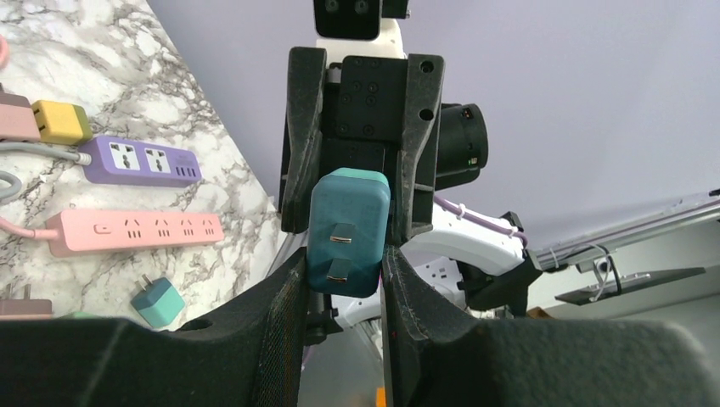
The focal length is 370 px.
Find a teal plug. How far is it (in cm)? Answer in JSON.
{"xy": [158, 304], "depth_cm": 42.1}
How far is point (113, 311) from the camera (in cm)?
39.7
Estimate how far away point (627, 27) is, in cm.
62.8
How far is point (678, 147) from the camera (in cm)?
70.0
